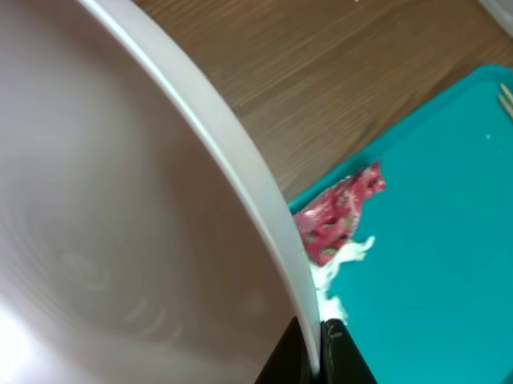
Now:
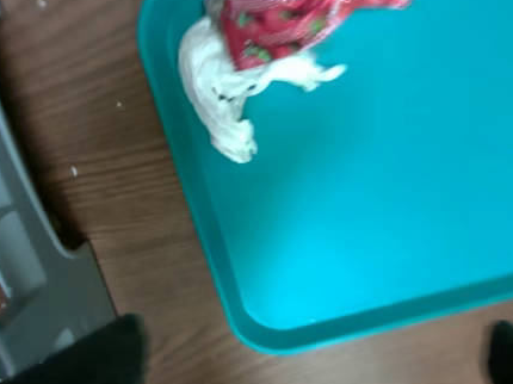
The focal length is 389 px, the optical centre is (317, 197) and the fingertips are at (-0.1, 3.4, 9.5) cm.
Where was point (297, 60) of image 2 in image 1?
[348, 245]
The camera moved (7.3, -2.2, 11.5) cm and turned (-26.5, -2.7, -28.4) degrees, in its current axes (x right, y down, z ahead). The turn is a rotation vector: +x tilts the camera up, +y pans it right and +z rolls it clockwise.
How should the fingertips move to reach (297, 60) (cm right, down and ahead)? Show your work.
Match in image 1: (348, 245)
Lens distortion: small
With the camera's turn undone = (348, 245) rotated by (26.5, 2.7, 28.4) degrees = (386, 82)
Parallax in x = 386 − 297 = 89 px
Pixels from centre = 386 − 317 = 69 px
Depth = (focal length × move right − pixels from centre × move ahead) / parallax = (389 × 7.3 − 69 × 11.5) / 89 = (2839.7 − 793.5) / 89 = 2046.2 / 89 = 23.0 cm
Right of the camera = (x − centre x) × depth / focal length = (297 − 317) × 23.0 / 389 = -1.2 cm
Down from the camera = (y − centre y) × depth / focal length = (60 − 197) × 23.0 / 389 = -8.1 cm
Offset = (right, down, depth) − fingertips = (-1.2, -8.1, 23.0) − (-0.1, 3.4, 9.5) = (-1.1, -11.5, 13.5) cm
Would closing now pinch that exact spot? no
